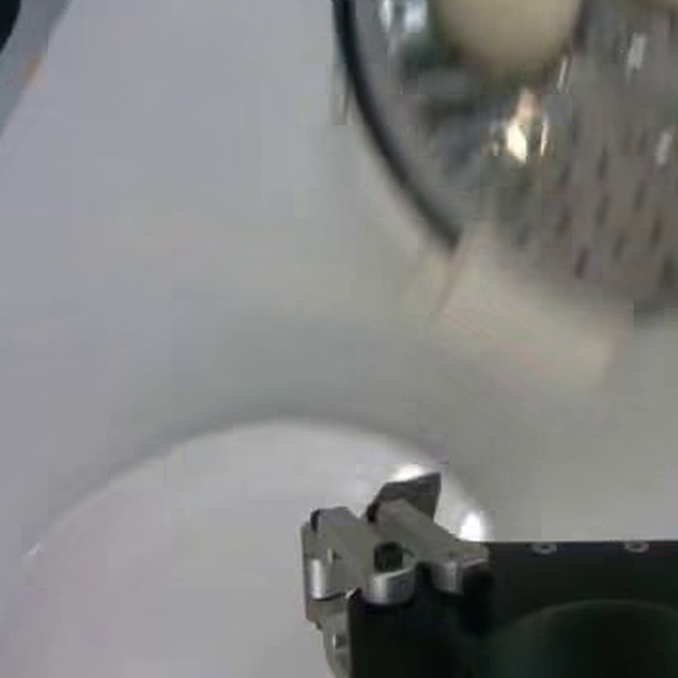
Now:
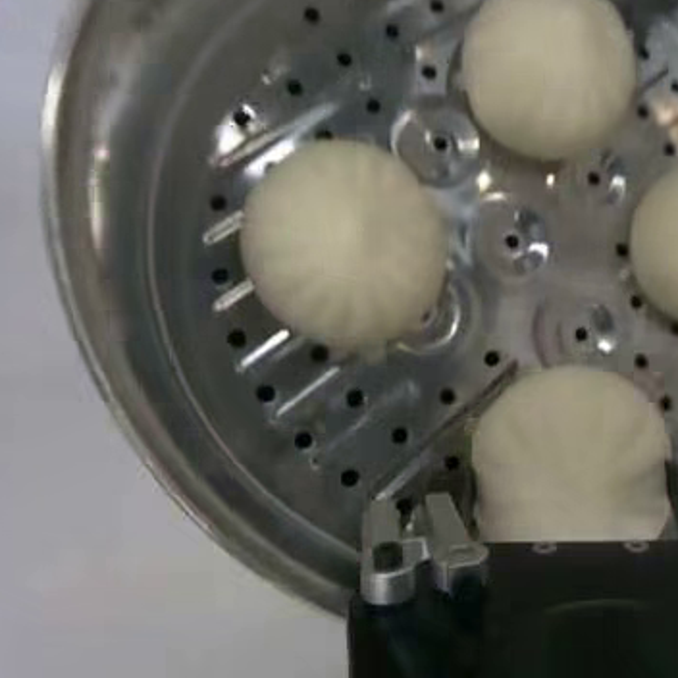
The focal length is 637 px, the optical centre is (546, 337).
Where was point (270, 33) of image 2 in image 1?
out of view
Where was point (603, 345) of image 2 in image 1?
[657, 158]
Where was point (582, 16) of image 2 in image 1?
out of view
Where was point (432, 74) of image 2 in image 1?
out of view
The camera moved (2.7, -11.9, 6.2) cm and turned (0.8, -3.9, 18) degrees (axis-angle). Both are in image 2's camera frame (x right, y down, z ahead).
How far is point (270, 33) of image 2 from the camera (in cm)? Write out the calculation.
Same point in image 1: out of view, so can't triangulate
Depth ≈ 25.4 cm
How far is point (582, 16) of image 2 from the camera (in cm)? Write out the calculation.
Same point in image 1: out of view, so can't triangulate
Depth ≈ 24.1 cm
